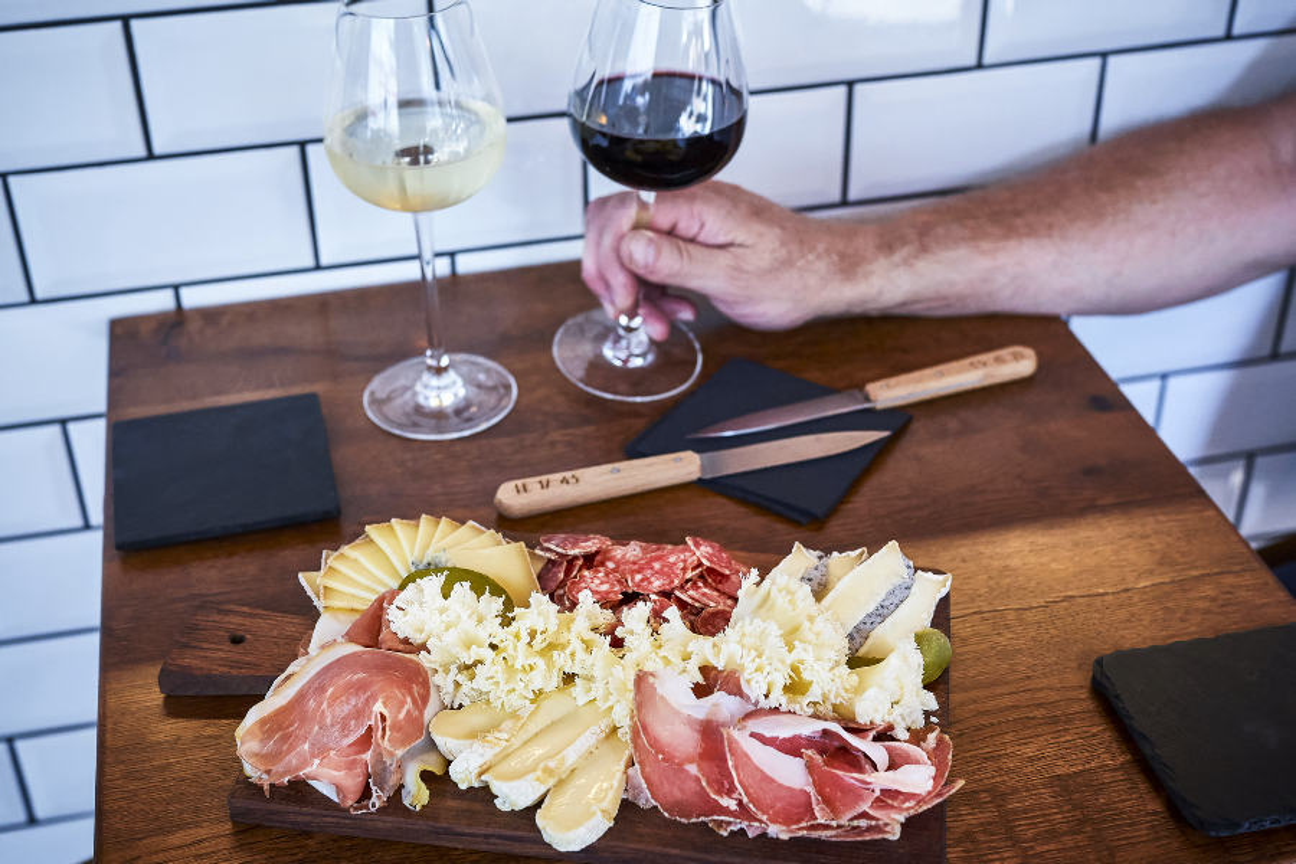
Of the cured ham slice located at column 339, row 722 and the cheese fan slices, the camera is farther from the cheese fan slices.
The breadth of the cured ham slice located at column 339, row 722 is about 80 mm.
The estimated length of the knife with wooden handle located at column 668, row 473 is 202 mm.
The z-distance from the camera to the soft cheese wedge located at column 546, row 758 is 594 mm.
